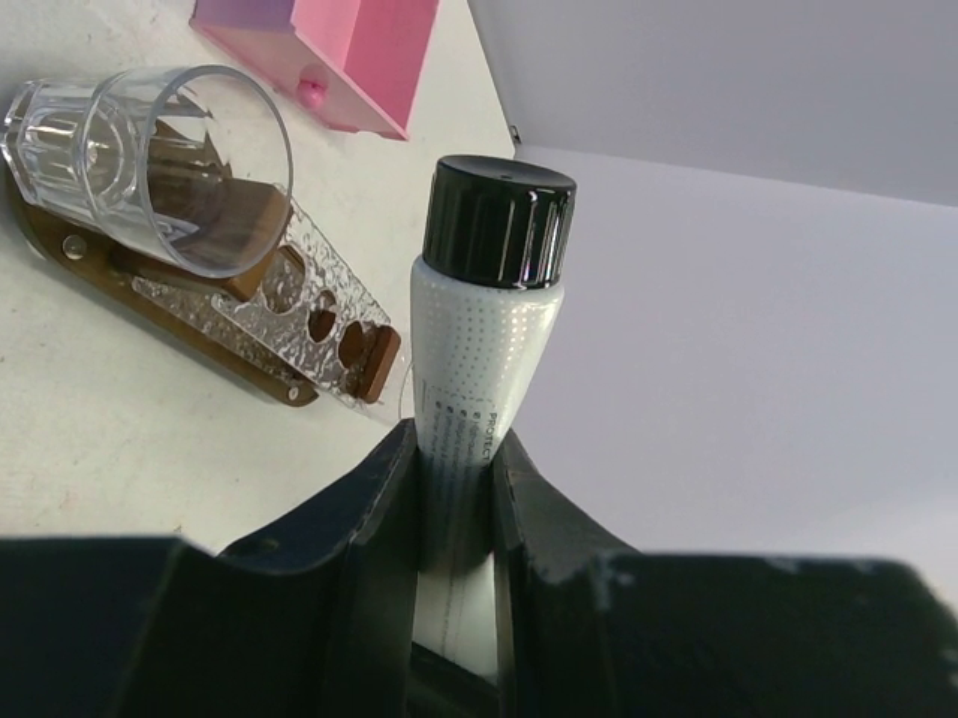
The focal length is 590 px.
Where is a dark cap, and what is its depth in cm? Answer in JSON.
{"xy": [499, 220], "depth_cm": 9.9}
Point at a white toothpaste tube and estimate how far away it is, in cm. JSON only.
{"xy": [485, 329], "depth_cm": 10.6}
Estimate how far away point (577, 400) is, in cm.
83.1
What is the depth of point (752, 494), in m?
0.744
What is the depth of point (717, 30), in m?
0.616
